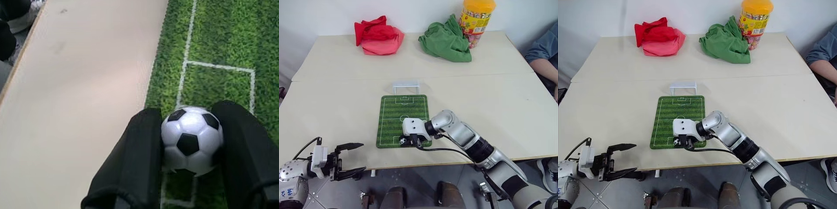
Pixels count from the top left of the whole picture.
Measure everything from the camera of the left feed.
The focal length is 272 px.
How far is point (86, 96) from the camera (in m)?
0.12
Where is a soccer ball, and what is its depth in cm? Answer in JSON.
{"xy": [191, 140], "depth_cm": 8.0}
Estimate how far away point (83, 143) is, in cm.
10.9
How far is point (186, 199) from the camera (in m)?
0.09
